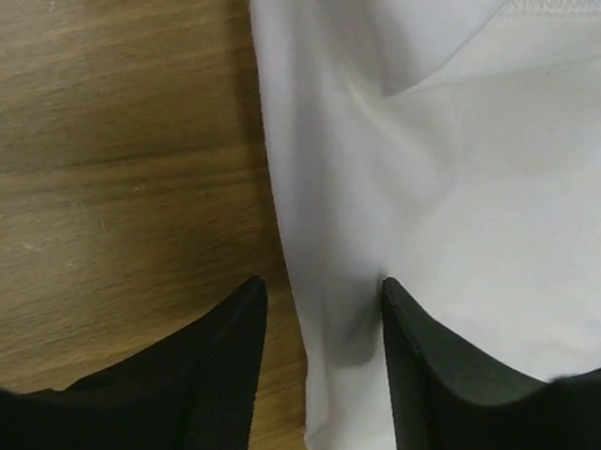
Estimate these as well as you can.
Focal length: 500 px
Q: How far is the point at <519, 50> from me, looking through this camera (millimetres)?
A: 126 millimetres.
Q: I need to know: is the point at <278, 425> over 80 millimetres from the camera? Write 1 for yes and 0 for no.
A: 1
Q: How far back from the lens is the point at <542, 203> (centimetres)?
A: 15.4 centimetres.
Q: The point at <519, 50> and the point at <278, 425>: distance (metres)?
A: 0.148 metres.
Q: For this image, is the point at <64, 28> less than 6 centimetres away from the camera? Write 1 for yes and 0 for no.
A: 0
